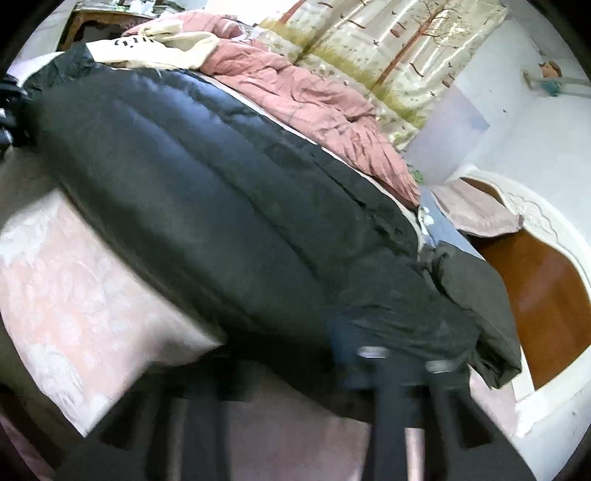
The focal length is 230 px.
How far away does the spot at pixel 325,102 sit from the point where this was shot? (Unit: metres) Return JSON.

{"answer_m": 0.737}

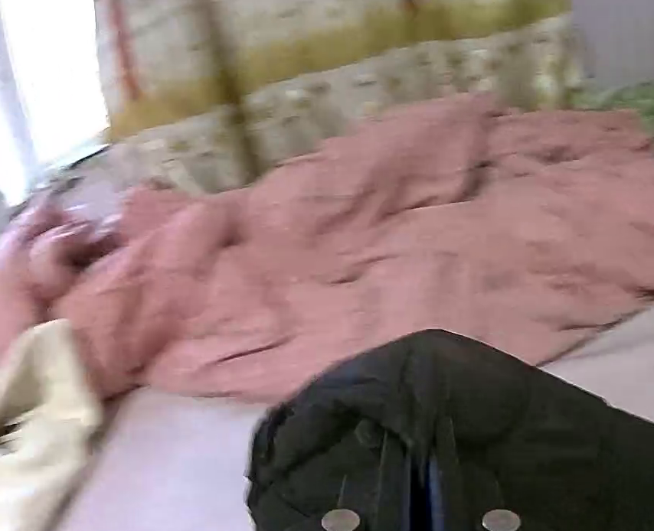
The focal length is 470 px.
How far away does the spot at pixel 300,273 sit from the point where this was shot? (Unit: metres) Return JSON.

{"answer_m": 0.622}

